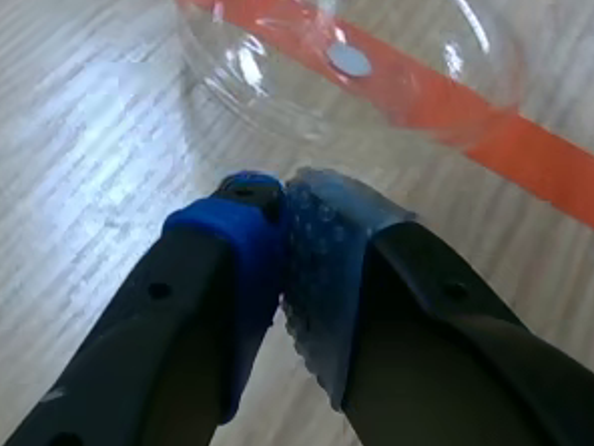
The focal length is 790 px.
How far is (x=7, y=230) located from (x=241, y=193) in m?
0.06

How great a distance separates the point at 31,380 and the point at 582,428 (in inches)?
4.40

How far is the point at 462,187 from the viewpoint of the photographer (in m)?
0.19

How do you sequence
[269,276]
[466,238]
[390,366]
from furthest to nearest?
[466,238] → [269,276] → [390,366]

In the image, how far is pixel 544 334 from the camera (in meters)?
0.18

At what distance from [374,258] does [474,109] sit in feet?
0.33

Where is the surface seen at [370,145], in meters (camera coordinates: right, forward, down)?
(0.018, 0.196, -0.019)

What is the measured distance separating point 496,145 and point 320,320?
3.41 inches

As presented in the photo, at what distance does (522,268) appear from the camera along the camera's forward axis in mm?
186

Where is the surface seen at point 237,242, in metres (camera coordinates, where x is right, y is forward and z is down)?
(-0.010, 0.126, 0.003)

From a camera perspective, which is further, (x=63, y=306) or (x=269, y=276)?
(x=63, y=306)

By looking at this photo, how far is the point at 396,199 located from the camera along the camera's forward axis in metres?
0.19

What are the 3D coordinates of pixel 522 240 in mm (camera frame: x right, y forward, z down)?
(52, 189, 4)

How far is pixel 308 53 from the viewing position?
0.21m

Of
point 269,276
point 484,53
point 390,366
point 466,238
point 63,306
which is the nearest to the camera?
point 390,366

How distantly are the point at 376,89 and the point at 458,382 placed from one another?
0.387 ft

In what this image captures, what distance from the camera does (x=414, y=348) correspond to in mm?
110

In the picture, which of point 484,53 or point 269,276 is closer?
point 269,276

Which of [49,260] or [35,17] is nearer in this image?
[49,260]

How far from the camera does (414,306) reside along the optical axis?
0.355 feet

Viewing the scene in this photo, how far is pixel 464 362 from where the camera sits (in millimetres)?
98

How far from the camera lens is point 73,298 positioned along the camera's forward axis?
16.8cm
